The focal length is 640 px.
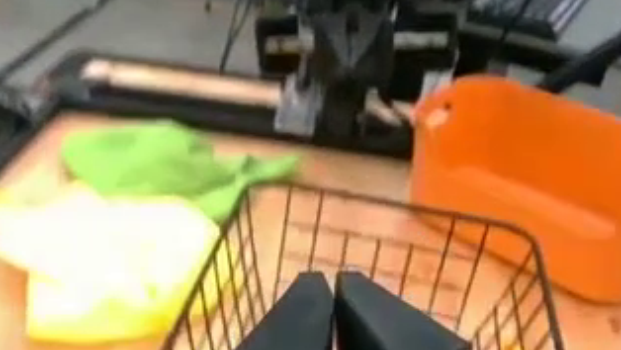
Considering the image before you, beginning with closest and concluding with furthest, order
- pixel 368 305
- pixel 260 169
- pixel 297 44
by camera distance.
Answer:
pixel 368 305, pixel 297 44, pixel 260 169

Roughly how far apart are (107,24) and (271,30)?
3846mm

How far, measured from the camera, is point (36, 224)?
1.924ft

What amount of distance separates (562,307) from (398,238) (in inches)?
6.86

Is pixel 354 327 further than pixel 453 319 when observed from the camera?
No

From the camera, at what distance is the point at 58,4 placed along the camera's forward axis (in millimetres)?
4459

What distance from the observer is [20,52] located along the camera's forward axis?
3.648 m

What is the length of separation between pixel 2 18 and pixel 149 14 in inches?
37.47

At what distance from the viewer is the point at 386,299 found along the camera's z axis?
93mm

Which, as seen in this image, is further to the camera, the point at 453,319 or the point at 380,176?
the point at 380,176

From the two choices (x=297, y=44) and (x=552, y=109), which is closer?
(x=297, y=44)

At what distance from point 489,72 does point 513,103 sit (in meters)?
0.399

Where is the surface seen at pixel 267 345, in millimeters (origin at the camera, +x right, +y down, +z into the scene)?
(-5, 20, 76)

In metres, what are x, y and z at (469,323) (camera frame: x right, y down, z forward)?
(0.145, 0.136, 0.590)

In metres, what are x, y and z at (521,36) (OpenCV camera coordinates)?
(0.368, -0.242, 1.159)

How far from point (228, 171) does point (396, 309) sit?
2.081ft

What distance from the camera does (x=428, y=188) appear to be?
0.704 metres

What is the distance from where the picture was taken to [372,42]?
0.604 m

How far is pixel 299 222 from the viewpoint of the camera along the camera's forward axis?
0.697 m

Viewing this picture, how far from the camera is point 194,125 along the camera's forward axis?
2.840 feet

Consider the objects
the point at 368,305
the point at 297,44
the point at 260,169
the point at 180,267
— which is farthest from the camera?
the point at 260,169

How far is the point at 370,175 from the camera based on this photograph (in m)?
0.813

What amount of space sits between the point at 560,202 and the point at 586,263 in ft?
0.611
